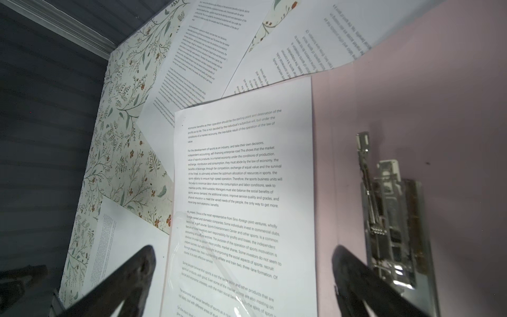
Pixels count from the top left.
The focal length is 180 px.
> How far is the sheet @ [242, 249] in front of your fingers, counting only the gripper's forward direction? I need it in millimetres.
72
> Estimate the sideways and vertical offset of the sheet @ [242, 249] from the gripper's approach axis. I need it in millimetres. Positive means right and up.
[-2, -92]
